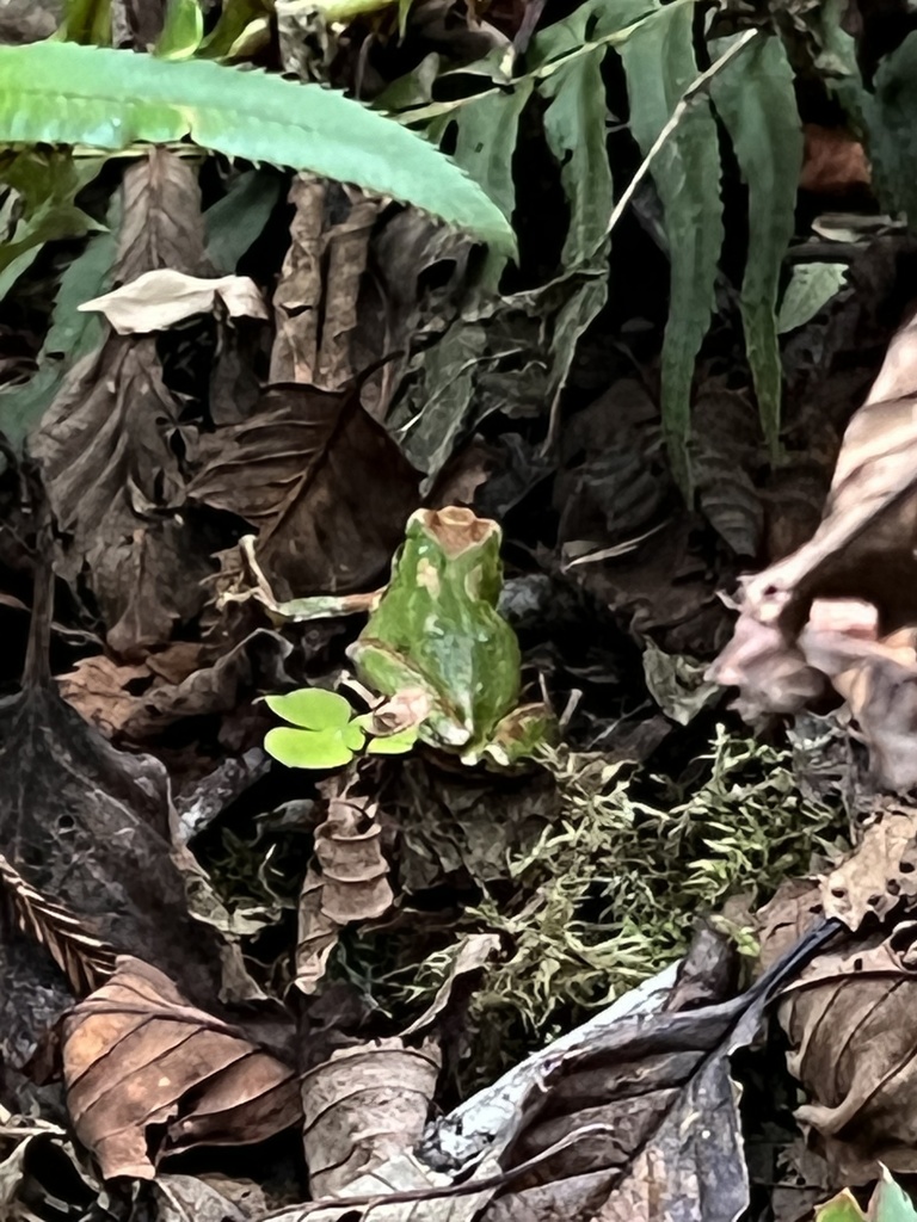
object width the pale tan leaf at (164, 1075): 3.7 cm
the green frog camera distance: 34.0 cm
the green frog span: 4.3 cm
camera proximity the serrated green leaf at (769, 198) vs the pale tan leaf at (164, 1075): The pale tan leaf
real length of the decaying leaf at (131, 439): 9.3 cm
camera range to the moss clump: 32.1 cm
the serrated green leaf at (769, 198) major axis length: 7.3 cm
